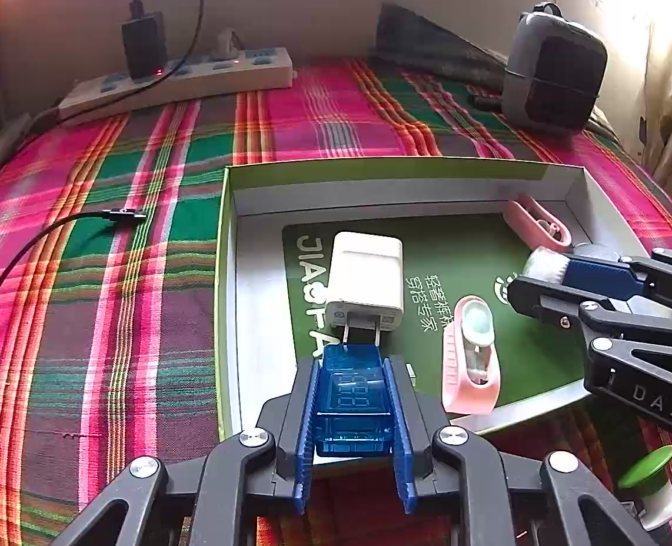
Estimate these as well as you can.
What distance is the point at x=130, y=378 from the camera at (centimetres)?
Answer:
13.8
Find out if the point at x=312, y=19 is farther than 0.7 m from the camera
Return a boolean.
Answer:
false
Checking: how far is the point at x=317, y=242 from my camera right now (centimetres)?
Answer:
19.5
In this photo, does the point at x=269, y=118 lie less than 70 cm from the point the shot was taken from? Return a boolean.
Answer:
true
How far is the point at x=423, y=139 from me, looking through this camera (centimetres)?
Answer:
27.8
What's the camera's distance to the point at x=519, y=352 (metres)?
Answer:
0.160
